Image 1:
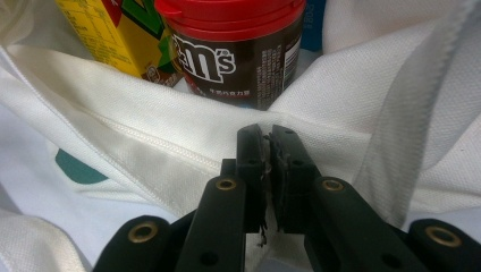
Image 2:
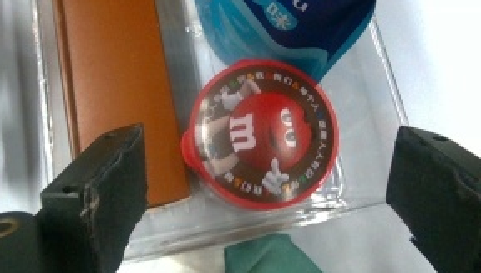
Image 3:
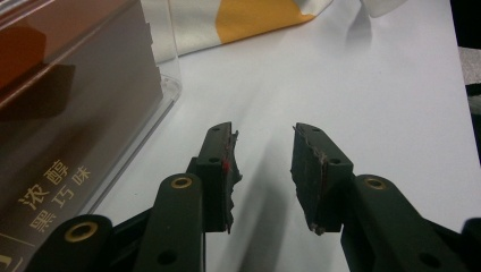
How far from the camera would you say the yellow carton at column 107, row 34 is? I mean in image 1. 125 mm.
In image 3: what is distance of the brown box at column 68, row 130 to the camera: 81 mm.
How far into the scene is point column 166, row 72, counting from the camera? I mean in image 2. 171 mm.
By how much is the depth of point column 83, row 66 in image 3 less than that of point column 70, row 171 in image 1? 54 mm.
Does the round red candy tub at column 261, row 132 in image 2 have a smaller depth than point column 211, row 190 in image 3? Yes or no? No.
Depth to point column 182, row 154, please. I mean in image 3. 126 mm.
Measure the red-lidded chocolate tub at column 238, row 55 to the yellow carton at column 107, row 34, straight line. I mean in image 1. 74 mm.
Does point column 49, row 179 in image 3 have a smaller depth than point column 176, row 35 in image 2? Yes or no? Yes.
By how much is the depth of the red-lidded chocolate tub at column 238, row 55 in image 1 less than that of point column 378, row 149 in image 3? 38 mm.
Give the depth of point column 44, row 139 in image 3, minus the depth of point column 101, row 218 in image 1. -45 mm.
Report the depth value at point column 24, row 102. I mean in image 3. 65 mm.
